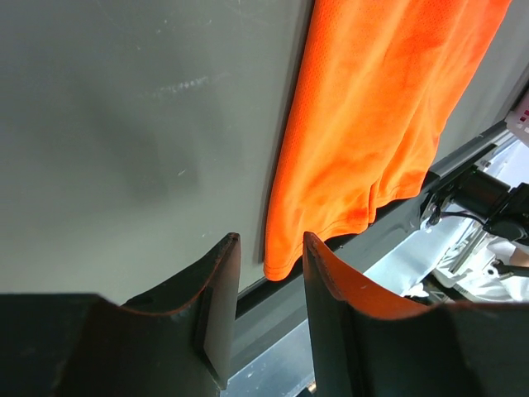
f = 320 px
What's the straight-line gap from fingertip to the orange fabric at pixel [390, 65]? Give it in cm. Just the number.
13.3
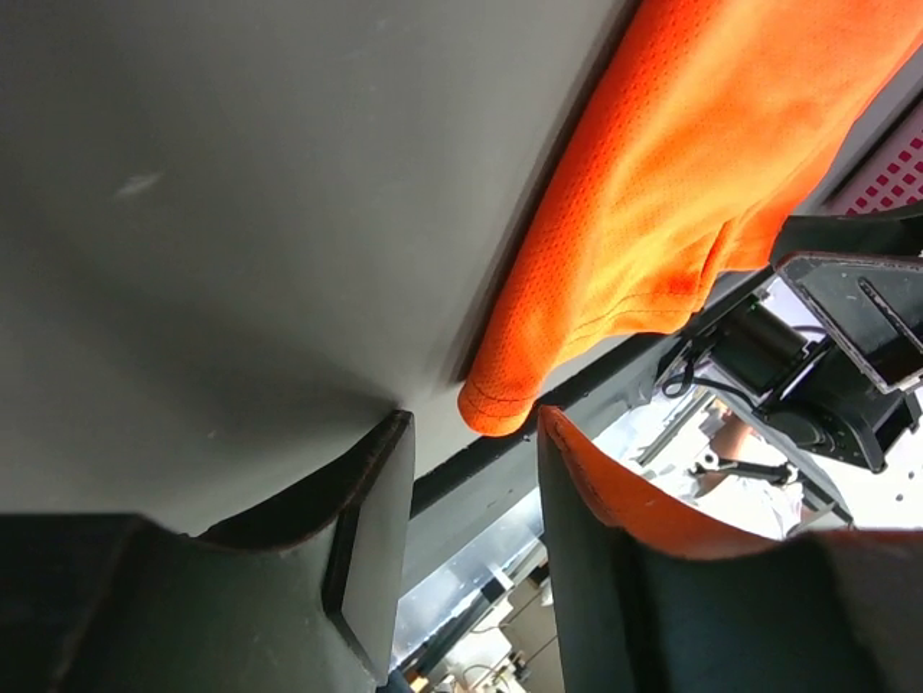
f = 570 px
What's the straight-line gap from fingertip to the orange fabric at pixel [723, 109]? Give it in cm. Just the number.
9.7
